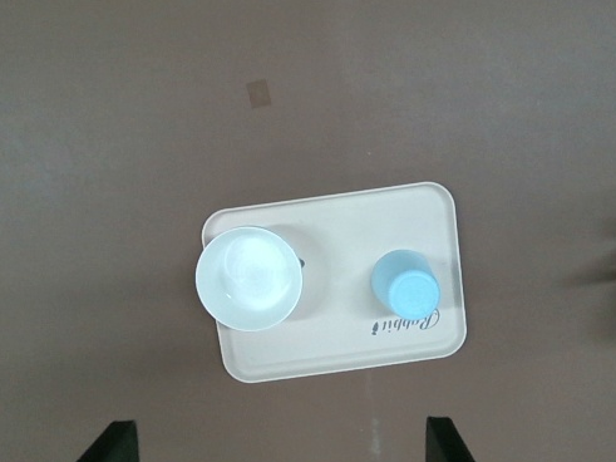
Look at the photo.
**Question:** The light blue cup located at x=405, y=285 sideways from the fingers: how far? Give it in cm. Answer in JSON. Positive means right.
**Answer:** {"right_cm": 10.6}

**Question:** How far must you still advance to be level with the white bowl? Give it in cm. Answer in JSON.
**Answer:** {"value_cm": 42.2}

